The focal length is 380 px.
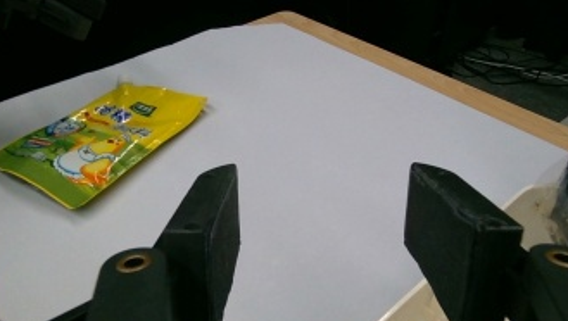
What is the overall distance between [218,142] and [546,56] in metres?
2.16

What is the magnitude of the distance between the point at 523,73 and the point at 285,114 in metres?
1.82

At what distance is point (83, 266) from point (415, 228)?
0.31 m

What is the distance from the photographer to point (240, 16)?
4.496 ft

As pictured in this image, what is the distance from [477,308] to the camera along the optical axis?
72 mm

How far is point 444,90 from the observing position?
513 mm

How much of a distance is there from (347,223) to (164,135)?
22.9cm

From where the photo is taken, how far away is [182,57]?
23.02 inches

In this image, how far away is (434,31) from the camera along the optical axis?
163.2 centimetres

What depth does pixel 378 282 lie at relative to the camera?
289 millimetres

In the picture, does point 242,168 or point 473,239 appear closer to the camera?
point 473,239

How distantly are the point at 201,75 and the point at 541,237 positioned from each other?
17.60 inches

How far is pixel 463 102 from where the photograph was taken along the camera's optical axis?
0.48 meters

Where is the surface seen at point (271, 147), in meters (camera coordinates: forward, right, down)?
(0.417, -0.013, -0.014)

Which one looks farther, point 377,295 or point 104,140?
point 104,140

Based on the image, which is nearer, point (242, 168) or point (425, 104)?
point (242, 168)

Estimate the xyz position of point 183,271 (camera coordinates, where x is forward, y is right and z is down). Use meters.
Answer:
(0.070, -0.019, 0.021)

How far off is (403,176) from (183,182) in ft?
0.73

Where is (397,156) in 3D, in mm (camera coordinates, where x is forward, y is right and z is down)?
(396, 121, -5)

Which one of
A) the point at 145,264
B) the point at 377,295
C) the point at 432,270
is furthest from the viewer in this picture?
the point at 377,295

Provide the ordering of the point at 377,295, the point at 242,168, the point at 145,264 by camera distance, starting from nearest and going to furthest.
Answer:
the point at 145,264 → the point at 377,295 → the point at 242,168

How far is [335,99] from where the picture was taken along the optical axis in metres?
0.48

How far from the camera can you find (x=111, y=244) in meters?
0.33
